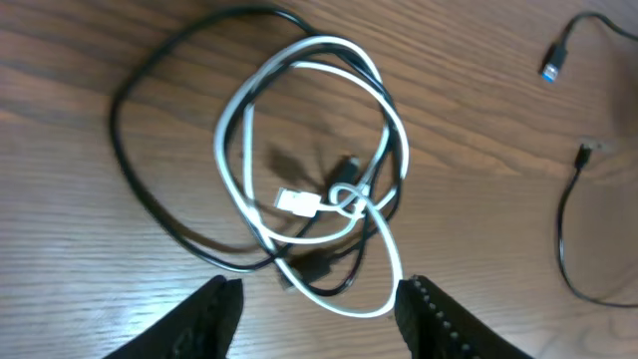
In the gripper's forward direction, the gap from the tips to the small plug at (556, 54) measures 267 millimetres.
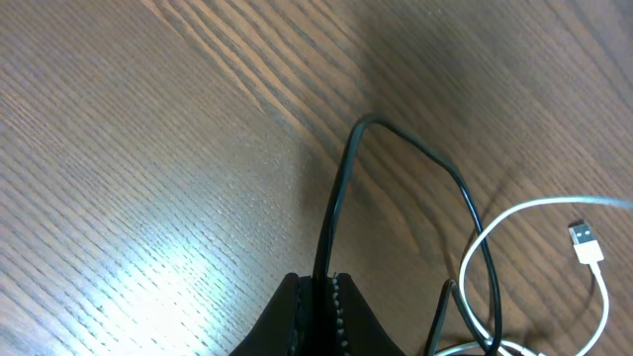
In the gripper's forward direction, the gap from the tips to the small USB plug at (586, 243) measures 115 millimetres.
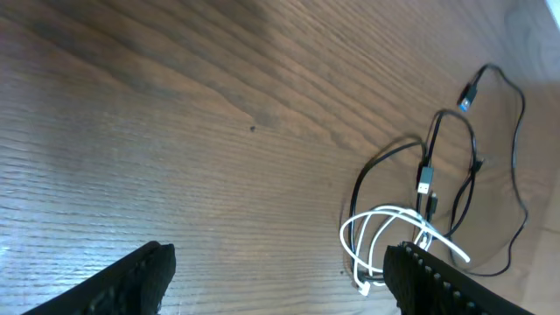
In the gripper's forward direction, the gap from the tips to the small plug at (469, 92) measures 315 millimetres.
